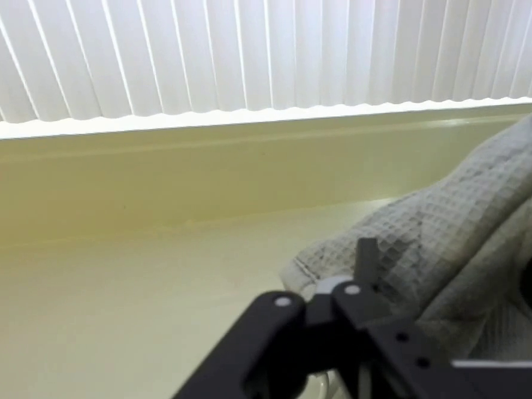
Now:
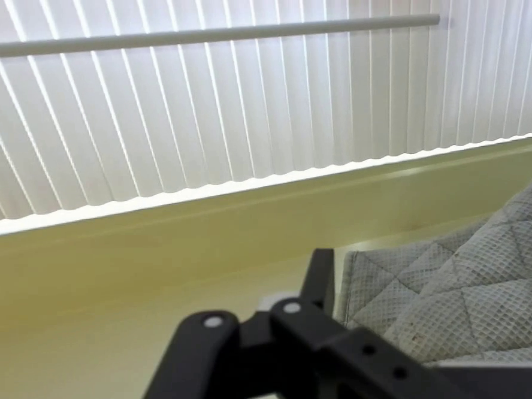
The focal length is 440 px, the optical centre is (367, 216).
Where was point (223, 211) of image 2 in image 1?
[232, 144]
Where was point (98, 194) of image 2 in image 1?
[83, 107]
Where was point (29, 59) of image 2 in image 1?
out of view
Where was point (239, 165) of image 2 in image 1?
[256, 92]
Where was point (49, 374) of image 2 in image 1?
[14, 314]
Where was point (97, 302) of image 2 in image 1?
[78, 236]
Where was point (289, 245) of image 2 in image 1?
[304, 193]
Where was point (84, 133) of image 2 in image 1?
[69, 25]
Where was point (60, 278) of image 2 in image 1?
[35, 203]
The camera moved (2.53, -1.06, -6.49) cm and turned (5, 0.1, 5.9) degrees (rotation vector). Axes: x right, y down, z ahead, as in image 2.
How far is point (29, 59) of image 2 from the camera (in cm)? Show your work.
Same point in image 1: out of view, so can't triangulate
Estimated depth ≈ 33.1 cm
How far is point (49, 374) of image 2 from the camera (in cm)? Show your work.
Same point in image 1: (14, 314)
Lens distortion: small
Corrected for the turn = (14, 314) rotated by (-5, -0.1, -5.9) degrees = (17, 393)
Parallax in x = 17 - 49 = -32 px
Pixels from centre = 17 - 367 = -350 px
Depth = (focal length * move right - pixels from centre * move ahead) / parallax = (440 * 2.53 - (-350) * (-6.49)) / (-32) = (1113.2 - 2271.5) / (-32) = -1158.3 / (-32) = 36.2 cm
